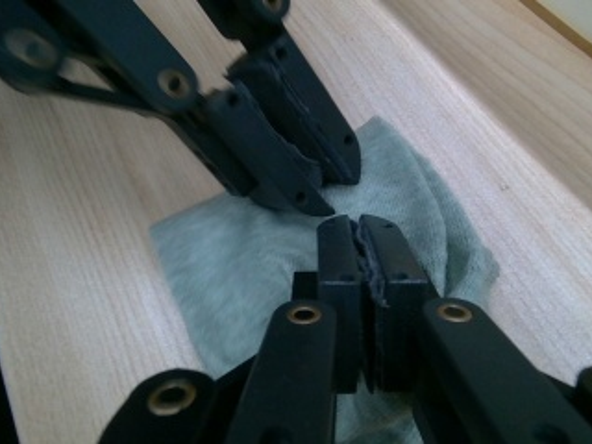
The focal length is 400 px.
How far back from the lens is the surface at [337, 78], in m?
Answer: 0.15 m.
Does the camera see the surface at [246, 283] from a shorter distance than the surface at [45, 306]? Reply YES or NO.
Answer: YES.
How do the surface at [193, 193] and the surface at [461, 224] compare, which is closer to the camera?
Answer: The surface at [461, 224].
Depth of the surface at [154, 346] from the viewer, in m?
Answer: 0.12 m.
